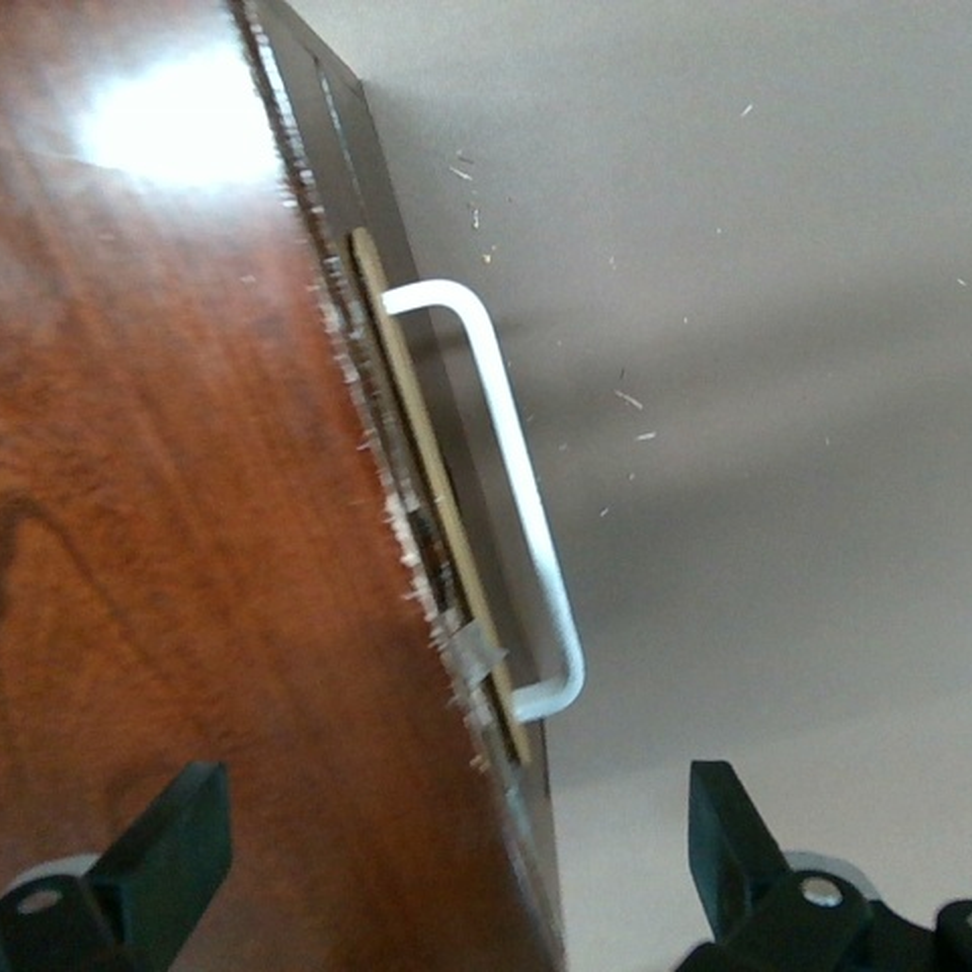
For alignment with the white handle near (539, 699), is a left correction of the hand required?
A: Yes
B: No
B
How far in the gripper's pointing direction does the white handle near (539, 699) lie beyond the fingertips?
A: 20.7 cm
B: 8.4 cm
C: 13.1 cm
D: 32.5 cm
C
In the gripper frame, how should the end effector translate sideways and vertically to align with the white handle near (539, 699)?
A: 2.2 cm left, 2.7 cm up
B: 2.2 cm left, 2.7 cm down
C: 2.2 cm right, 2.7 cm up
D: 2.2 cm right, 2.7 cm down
D
